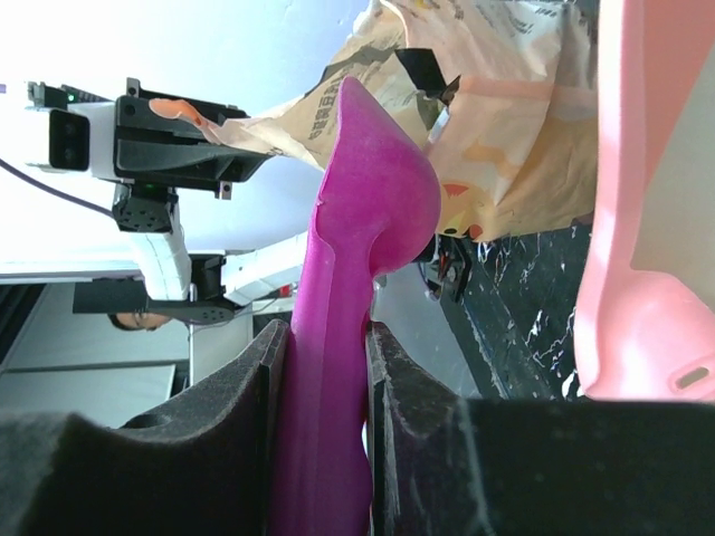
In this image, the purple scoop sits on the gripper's right.
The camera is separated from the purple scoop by 0.17 m.
